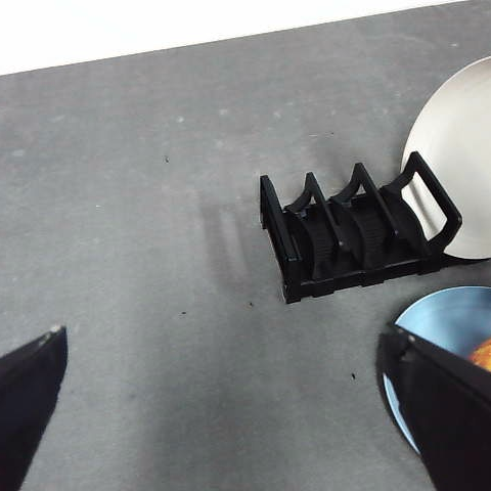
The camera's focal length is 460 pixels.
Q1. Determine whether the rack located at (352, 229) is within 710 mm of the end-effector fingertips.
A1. Yes.

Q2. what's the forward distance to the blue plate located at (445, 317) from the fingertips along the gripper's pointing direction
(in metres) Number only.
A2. 0.296

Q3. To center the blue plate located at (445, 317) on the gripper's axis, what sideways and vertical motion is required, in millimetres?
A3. 218 right; 158 down

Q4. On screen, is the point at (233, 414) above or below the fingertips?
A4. Below.

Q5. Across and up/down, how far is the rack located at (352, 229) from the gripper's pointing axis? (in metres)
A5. 0.142 right; 0.095 down

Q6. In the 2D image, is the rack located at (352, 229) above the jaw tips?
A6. Yes.

